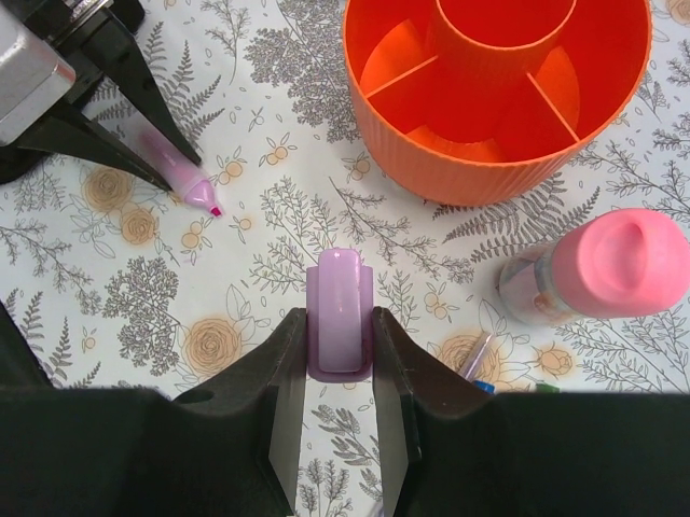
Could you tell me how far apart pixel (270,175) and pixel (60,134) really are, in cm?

about 13.0 cm

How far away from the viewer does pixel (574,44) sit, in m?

about 0.254 m

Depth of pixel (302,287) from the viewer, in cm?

about 29.3 cm

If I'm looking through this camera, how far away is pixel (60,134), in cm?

about 21.4 cm

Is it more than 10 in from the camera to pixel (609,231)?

no

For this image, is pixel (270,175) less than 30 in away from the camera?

yes

